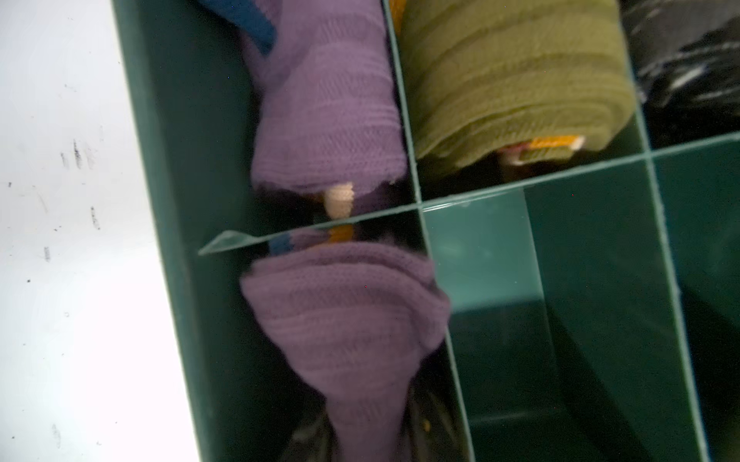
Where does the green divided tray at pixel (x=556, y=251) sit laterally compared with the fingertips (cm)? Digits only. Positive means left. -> -8.4
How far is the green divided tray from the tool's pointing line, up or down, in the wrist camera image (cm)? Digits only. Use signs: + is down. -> -2.9
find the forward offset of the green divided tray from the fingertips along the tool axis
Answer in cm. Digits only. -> 3.5
